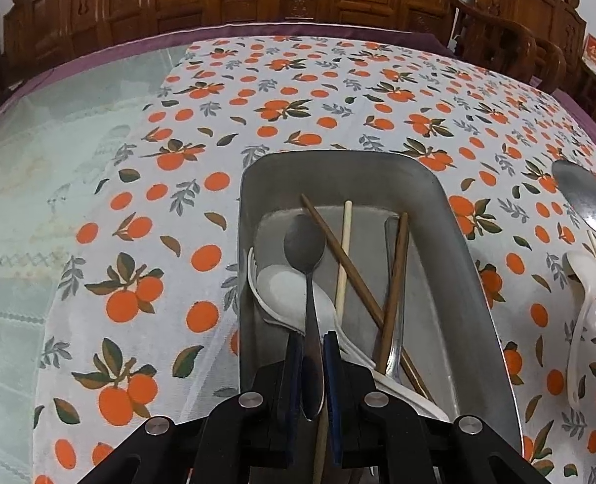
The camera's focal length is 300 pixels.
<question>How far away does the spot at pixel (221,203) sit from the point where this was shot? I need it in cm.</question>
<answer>Approx. 23.2 centimetres.</answer>
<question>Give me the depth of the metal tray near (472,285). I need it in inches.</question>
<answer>Approx. 5.6 inches.</answer>
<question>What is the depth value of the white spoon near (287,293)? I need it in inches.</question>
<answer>Approx. 6.8 inches.</answer>
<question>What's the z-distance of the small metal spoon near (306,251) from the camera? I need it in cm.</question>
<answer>Approx. 19.7 centimetres.</answer>
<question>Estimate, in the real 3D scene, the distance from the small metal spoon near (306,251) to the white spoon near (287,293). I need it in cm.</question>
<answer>Approx. 3.6 centimetres.</answer>
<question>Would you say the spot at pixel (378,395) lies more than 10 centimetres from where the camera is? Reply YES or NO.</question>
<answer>NO.</answer>
